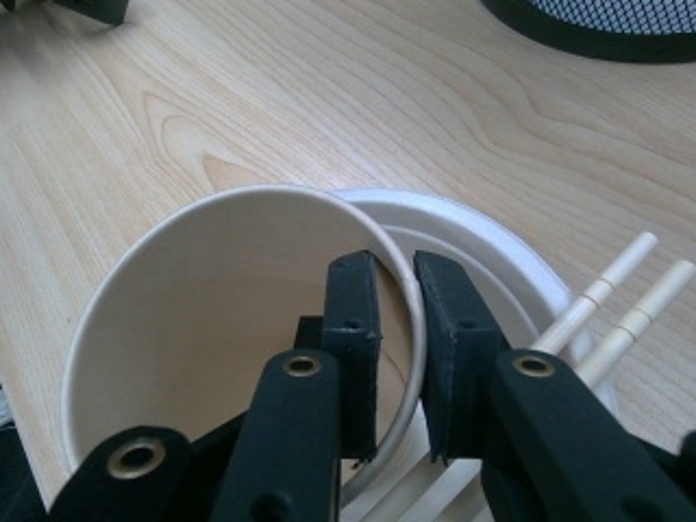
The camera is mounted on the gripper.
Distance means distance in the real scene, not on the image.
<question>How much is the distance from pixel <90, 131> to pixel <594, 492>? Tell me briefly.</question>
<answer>28.8 cm</answer>
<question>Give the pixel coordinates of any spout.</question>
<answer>I can't find the spout in this picture.</answer>
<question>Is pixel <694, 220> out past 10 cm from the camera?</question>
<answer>Yes.</answer>
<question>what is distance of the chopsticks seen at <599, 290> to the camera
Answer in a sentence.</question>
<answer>It's 11.7 cm away.</answer>
